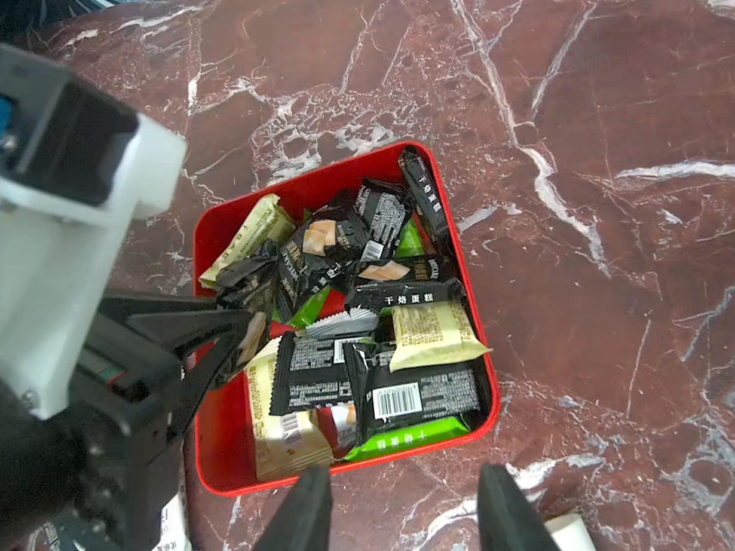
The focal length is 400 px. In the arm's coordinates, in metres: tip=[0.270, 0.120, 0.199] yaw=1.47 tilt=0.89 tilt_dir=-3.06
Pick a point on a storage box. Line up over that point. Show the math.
Storage box: at (226, 446)
Where the gripper would land: (467, 456)
Error right in the image ≈ -0.160 m
Error up in the image ≈ 0.004 m
Image right, in the arm's axes = (cos(yaw), sin(yaw)) = (cos(1.47), sin(1.47)) = (0.101, 0.995)
Image up, in the arm's axes = (-sin(yaw), cos(yaw)) = (-0.995, 0.101)
Move = error right * image right + error up * image up = -0.160 * (0.101, 0.995) + 0.004 * (-0.995, 0.101) = (-0.020, -0.159) m
Goal = tip + move = (0.270, 0.120) + (-0.020, -0.159) = (0.250, -0.039) m
Length of the move = sqrt((-0.020)^2 + (-0.159)^2) = 0.160 m
Lined up before moving (within 0.02 m)? 0.160 >= 0.02, so no
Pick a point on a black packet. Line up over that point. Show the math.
Black packet: at (429, 284)
Where the gripper would land: (467, 456)
Error right in the image ≈ -0.012 m
Error up in the image ≈ 0.089 m
Image right, in the arm's axes = (cos(yaw), sin(yaw)) = (cos(1.47), sin(1.47)) = (0.101, 0.995)
Image up, in the arm's axes = (-sin(yaw), cos(yaw)) = (-0.995, 0.101)
Move = error right * image right + error up * image up = -0.012 * (0.101, 0.995) + 0.089 * (-0.995, 0.101) = (-0.090, -0.003) m
Goal = tip + move = (0.270, 0.120) + (-0.090, -0.003) = (0.180, 0.117) m
Length of the move = sqrt((-0.090)^2 + (-0.003)^2) = 0.090 m
Lined up before moving (within 0.02 m)? 0.090 >= 0.02, so no
